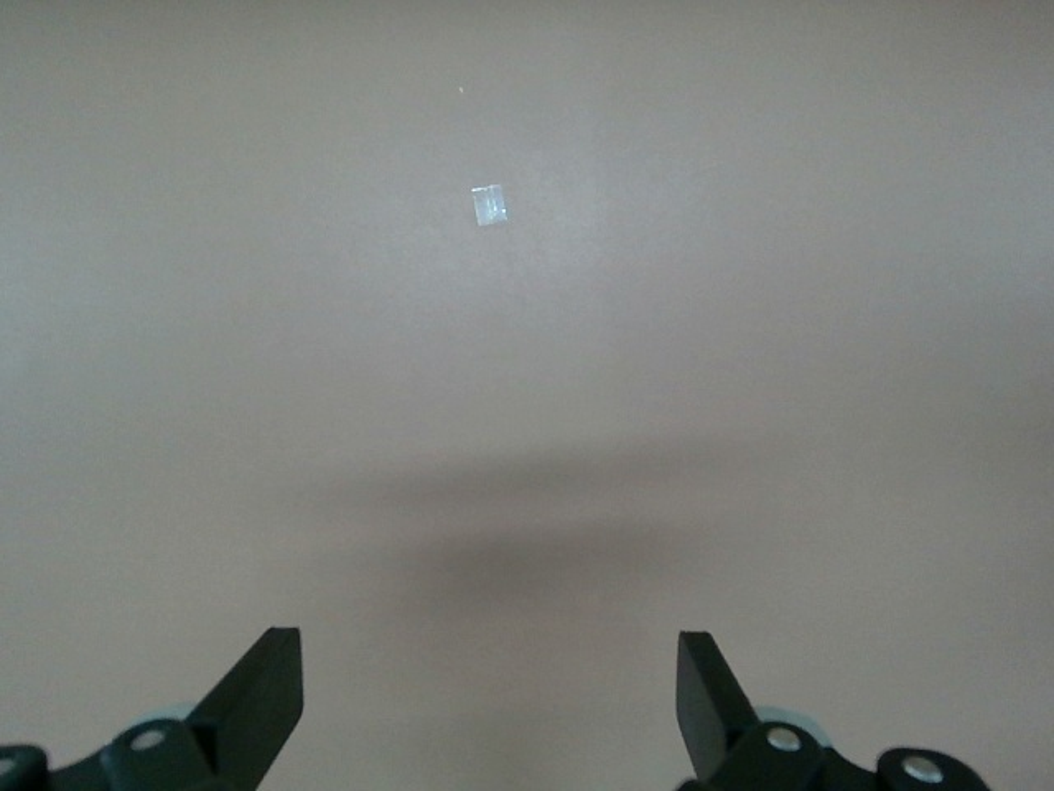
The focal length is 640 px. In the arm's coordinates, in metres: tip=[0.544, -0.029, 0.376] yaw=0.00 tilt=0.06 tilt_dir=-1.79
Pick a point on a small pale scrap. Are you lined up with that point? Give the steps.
Small pale scrap: pixel (488, 198)
Going straight down, the gripper lands at: (526, 410)
Error right in the picture: about -0.027 m
Error up in the picture: about 0.174 m
Picture right, in the arm's axes = (cos(yaw), sin(yaw)) = (cos(0.00), sin(0.00)) = (1.000, 0.000)
Picture up, in the arm's axes = (-sin(yaw), cos(yaw)) = (0.000, 1.000)
Move = error right * picture right + error up * picture up = -0.027 * (1.000, 0.000) + 0.174 * (0.000, 1.000) = (-0.027, 0.174) m
New position = tip + move = (0.544, -0.029) + (-0.027, 0.174) = (0.517, 0.145) m
Distance to move = sqrt((-0.027)^2 + 0.174^2) = 0.176 m
Lined up (within 0.02 m)? 0.176 >= 0.02, so no
